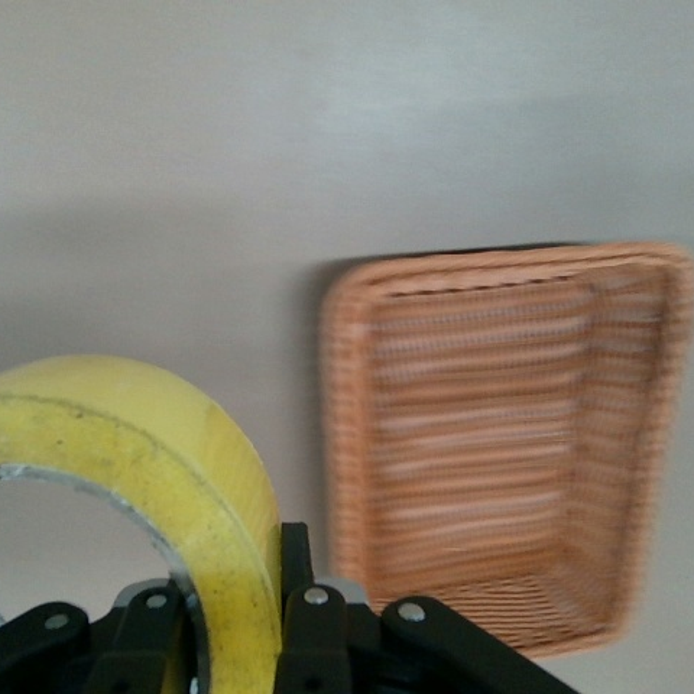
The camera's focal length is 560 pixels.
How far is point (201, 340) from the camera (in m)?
0.40
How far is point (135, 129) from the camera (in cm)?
35.6
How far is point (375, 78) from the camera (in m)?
0.36
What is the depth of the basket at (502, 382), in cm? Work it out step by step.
True span: about 24.3 cm
Edges: (327, 459), (664, 446)
Apparent span = sqrt((664 - 327)^2 + (459 - 446)^2) = 337 px
Depth = focal length * true span / apparent span = 560 * 24.3 / 337 = 40.4 cm
